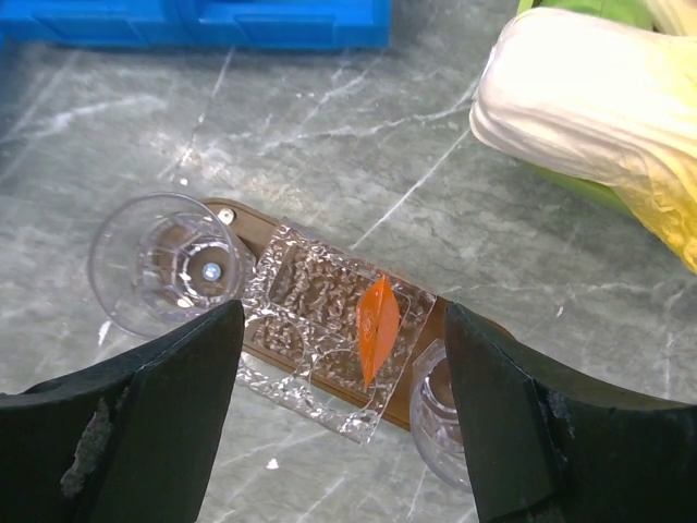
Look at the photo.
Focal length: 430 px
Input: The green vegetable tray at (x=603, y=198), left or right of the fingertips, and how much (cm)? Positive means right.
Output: 17.4
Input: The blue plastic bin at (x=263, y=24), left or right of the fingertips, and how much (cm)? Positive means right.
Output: -6.5
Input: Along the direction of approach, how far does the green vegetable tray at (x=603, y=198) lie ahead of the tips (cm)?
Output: 13.9
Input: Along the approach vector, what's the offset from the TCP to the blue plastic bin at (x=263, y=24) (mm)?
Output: 250
